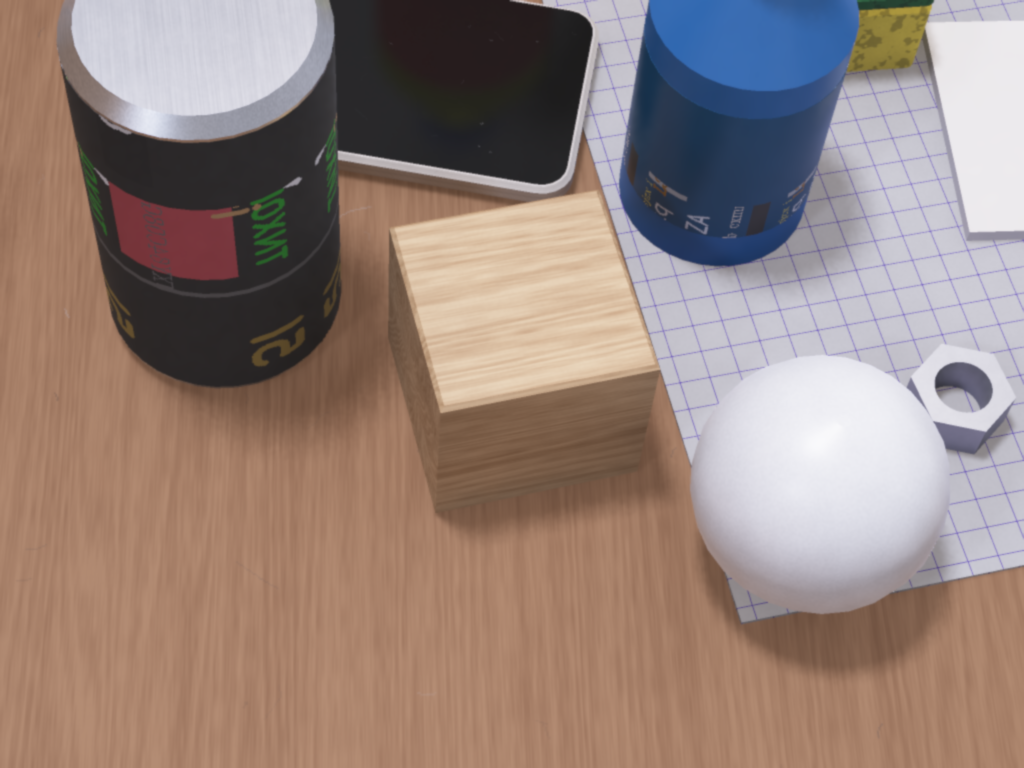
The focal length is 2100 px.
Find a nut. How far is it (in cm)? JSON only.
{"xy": [974, 381], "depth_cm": 59.4}
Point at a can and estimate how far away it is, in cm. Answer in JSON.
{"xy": [210, 177], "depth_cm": 49.9}
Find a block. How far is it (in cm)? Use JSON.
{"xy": [519, 349], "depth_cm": 53.3}
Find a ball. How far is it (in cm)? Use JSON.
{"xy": [820, 484], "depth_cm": 51.1}
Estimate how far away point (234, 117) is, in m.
0.49
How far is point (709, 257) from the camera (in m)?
0.61
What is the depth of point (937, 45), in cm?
65.9
